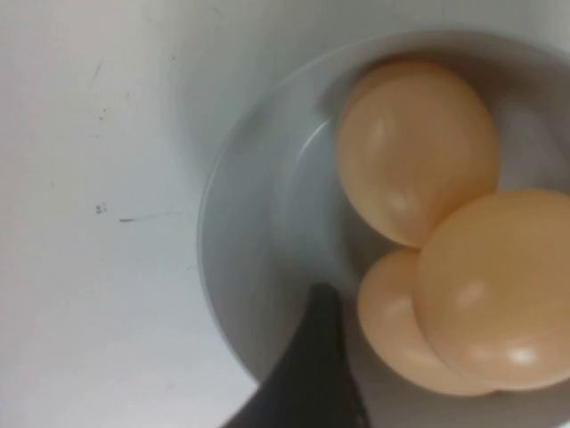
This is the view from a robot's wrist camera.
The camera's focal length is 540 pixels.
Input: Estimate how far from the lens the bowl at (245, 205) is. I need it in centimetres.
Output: The depth is 17.9 centimetres.
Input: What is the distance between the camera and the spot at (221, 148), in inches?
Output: The depth is 7.8 inches.
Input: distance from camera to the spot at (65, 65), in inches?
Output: The spot at (65, 65) sits about 8.0 inches away.
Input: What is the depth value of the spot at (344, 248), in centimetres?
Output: It's 19.4 centimetres away.
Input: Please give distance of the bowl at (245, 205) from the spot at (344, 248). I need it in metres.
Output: I'd say 0.041 metres.
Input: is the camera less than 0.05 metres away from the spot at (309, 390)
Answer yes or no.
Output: No.
